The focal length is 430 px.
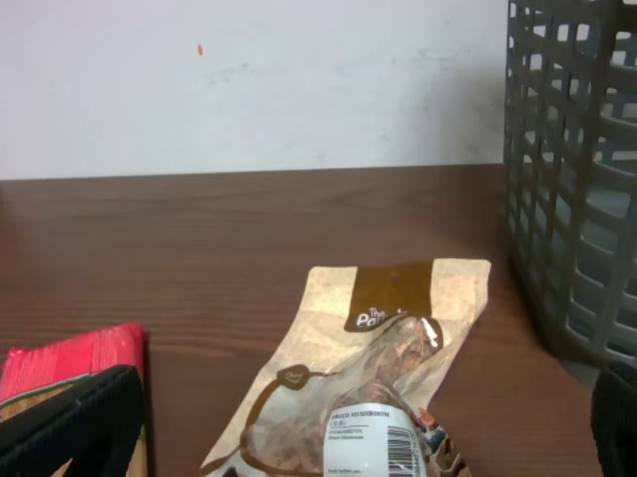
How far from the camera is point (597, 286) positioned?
22.6 cm

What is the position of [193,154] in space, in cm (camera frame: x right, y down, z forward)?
(-18.1, -12.2, 63.8)

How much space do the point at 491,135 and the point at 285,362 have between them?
43.8cm

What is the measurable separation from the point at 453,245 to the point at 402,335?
19.0 cm

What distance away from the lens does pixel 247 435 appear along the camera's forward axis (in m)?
0.261

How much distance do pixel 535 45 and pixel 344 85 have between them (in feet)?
1.075

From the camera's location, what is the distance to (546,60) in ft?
0.802

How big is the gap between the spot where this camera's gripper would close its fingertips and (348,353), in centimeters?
22.5

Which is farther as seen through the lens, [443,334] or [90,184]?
[90,184]

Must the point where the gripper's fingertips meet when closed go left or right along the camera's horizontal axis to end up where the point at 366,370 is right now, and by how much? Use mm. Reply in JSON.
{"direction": "right", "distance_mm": 25}

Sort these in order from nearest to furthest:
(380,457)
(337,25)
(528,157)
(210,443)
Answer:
(380,457)
(210,443)
(528,157)
(337,25)

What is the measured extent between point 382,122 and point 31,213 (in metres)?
0.476

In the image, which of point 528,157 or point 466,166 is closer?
point 528,157

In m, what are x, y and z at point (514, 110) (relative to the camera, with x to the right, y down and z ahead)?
(0.155, -0.101, 0.330)

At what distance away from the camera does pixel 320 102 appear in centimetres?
57.9

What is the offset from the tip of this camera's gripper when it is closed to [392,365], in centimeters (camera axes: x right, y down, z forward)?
(3.9, 4.2, 16.0)

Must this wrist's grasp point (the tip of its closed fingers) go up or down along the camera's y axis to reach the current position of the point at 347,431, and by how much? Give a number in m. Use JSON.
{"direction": "down", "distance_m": 0.062}

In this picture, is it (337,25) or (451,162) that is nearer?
(337,25)

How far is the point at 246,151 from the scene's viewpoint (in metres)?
0.627

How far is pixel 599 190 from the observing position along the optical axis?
0.215 metres

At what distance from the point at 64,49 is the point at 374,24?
0.402 m

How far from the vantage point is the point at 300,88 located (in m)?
0.572

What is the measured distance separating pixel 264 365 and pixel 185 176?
40.0cm

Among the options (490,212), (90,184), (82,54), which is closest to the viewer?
(490,212)

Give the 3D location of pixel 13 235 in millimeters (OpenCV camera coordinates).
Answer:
(-360, -4, 532)

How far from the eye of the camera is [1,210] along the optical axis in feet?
1.958

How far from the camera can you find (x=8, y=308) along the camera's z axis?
0.410 m
